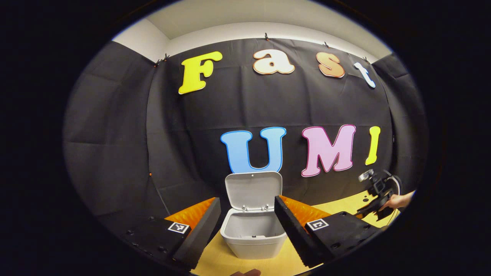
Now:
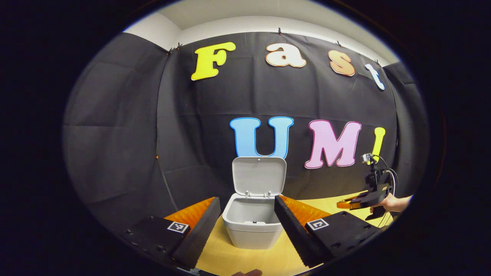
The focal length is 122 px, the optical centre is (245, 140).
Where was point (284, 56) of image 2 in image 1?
[271, 63]
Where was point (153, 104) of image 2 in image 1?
[142, 120]
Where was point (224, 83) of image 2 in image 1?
[212, 95]
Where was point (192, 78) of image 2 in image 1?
[180, 92]
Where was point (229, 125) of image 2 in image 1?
[221, 140]
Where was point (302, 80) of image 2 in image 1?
[291, 86]
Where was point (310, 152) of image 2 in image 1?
[306, 160]
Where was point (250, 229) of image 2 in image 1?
[250, 243]
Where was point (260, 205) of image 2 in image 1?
[258, 218]
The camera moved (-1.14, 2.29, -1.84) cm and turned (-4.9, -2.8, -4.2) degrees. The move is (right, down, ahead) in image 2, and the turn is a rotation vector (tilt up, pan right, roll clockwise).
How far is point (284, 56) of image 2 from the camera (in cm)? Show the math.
Same point in image 1: (271, 63)
Lens distortion: too large to triangulate
Estimated depth ~ 54.0 cm
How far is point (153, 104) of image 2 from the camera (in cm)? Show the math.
Same point in image 1: (142, 120)
Lens distortion: too large to triangulate
Estimated depth ~ 56.3 cm
